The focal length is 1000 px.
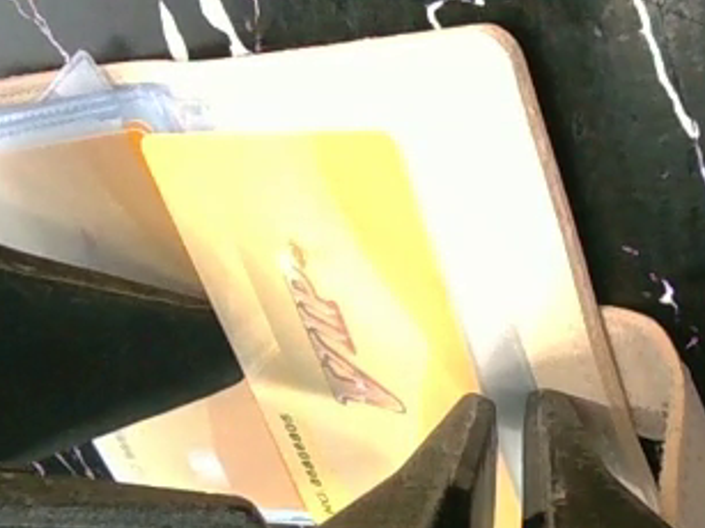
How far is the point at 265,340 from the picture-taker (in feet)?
0.59

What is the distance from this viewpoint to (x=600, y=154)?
121 mm

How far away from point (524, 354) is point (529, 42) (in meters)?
0.04

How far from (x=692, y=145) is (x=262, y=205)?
7.4 centimetres

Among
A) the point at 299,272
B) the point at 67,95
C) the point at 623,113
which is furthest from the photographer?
the point at 67,95

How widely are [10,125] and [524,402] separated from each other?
4.71 inches

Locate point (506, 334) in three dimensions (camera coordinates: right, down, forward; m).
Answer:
(0.022, 0.010, 0.138)

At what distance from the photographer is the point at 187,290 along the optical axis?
19.2 centimetres

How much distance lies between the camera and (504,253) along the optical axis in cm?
13.1

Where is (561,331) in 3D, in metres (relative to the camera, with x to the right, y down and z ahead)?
(0.028, 0.009, 0.130)

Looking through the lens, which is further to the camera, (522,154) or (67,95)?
(67,95)

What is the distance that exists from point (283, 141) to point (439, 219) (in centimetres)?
2.9

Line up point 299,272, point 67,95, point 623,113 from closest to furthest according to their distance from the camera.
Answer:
point 623,113 < point 299,272 < point 67,95

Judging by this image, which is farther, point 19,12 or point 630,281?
point 19,12

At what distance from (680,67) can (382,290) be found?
0.06 m

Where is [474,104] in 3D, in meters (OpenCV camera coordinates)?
(0.015, -0.020, 0.124)

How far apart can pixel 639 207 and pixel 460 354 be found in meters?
0.04

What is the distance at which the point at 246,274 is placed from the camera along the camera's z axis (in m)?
0.17

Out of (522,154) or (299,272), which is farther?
(299,272)

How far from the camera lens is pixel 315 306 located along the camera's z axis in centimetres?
16.5

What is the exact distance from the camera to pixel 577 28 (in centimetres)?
11.4

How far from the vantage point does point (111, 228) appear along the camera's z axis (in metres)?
0.20

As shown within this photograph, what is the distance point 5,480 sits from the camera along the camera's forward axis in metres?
0.14
